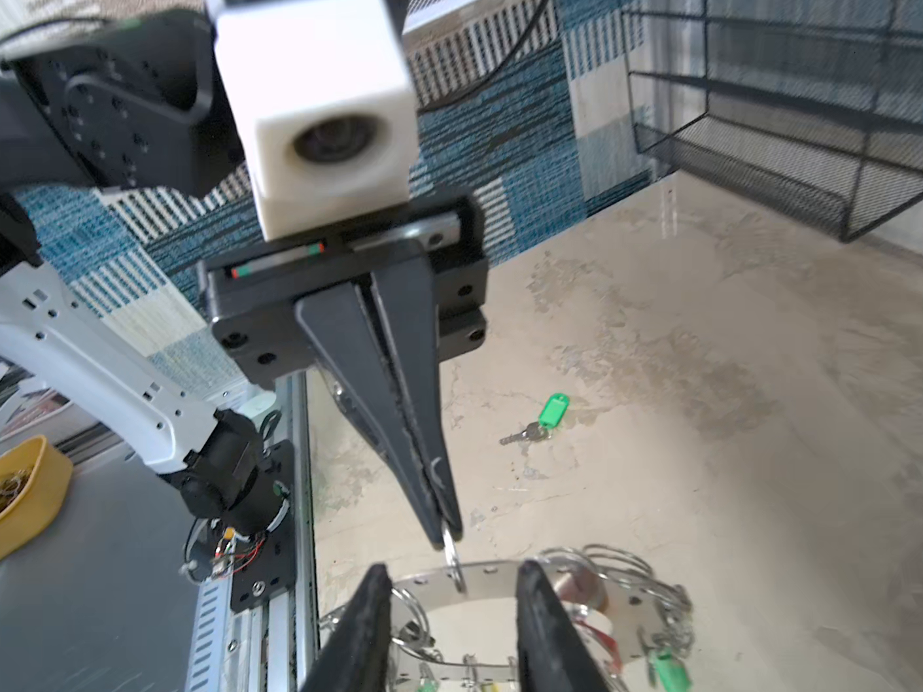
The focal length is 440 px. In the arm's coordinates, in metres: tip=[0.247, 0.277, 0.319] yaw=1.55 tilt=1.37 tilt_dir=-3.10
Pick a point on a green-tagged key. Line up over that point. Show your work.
Green-tagged key: pixel (555, 409)
Where the gripper would land: below the image
Error right in the image ≈ 0.030 m
Error up in the image ≈ 0.297 m
Image right, in the arm's axes = (cos(yaw), sin(yaw)) = (cos(1.55), sin(1.55)) = (0.021, 1.000)
Image up, in the arm's axes = (-sin(yaw), cos(yaw)) = (-1.000, 0.021)
Move = error right × image right + error up × image up = 0.030 × (0.021, 1.000) + 0.297 × (-1.000, 0.021) = (-0.296, 0.036) m
New position = tip + move = (0.247, 0.277) + (-0.296, 0.036) = (-0.049, 0.313) m
Length of the move = √((-0.296)² + 0.036²) = 0.298 m
Already lined up (within 0.02 m)? 0.298 ≥ 0.02, so no
